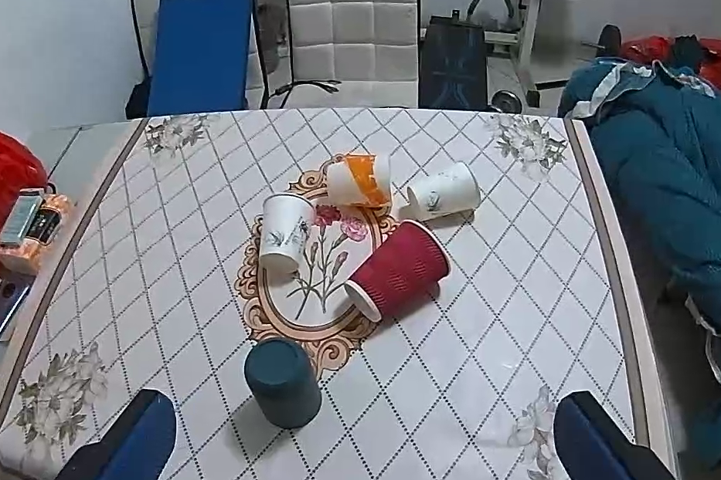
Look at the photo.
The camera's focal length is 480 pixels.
> Rotate the picture so its right edge becomes the top. Is the red ribbed cup at (399, 278) now above or below the white cup at (283, 231)?
above
> Switching this landscape shot to portrait by rotating it 90 degrees to the right, is the white cup at (283, 231) below or above the red ribbed cup at (399, 278)?
above
